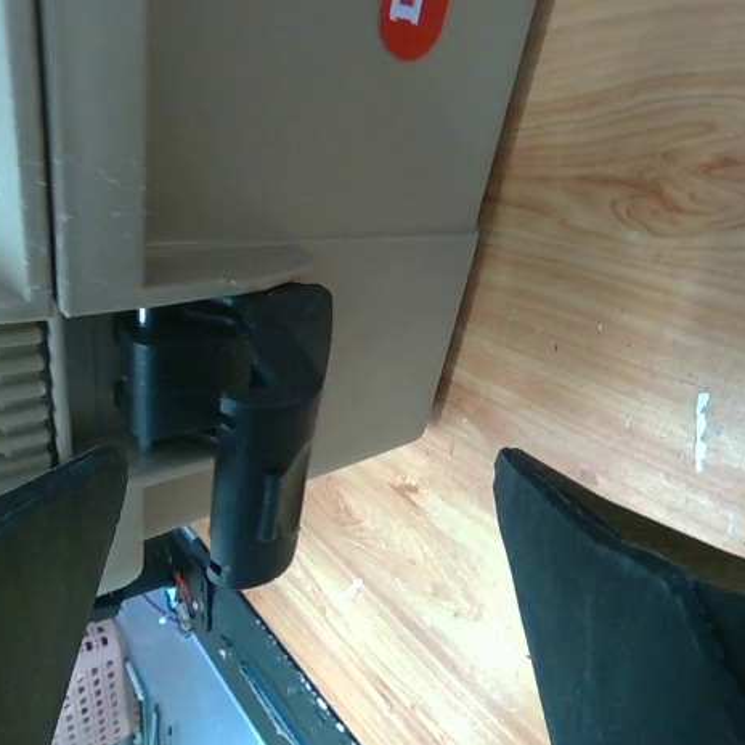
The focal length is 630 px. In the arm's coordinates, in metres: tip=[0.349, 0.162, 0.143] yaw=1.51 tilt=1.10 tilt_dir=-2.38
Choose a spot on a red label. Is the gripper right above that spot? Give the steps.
Red label: at (415, 32)
Spot straight below the gripper: (612, 393)
Error right in the picture ≈ -0.033 m
Error up in the picture ≈ 0.113 m
Picture right, in the arm's axes = (cos(yaw), sin(yaw)) = (cos(1.51), sin(1.51)) = (0.061, 0.998)
Picture up, in the arm's axes = (-sin(yaw), cos(yaw)) = (-0.998, 0.061)
Move = error right × picture right + error up × picture up = -0.033 × (0.061, 0.998) + 0.113 × (-0.998, 0.061) = (-0.115, -0.026) m
Goal = tip + move = (0.349, 0.162) + (-0.115, -0.026) = (0.234, 0.136) m
Length of the move = √((-0.115)² + (-0.026)²) = 0.118 m
Lined up (within 0.02 m)? 0.118 ≥ 0.02, so no
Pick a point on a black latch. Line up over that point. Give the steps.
Black latch: at (227, 370)
Spot straight below the gripper: (612, 393)
Error right in the picture ≈ -0.033 m
Error up in the picture ≈ 0.018 m
Picture right, in the arm's axes = (cos(yaw), sin(yaw)) = (cos(1.51), sin(1.51)) = (0.061, 0.998)
Picture up, in the arm's axes = (-sin(yaw), cos(yaw)) = (-0.998, 0.061)
Move = error right × picture right + error up × picture up = -0.033 × (0.061, 0.998) + 0.018 × (-0.998, 0.061) = (-0.020, -0.032) m
Goal = tip + move = (0.349, 0.162) + (-0.020, -0.032) = (0.329, 0.130) m
Length of the move = √((-0.020)² + (-0.032)²) = 0.038 m
Lined up to begin with (within 0.02 m)? 0.038 ≥ 0.02, so no
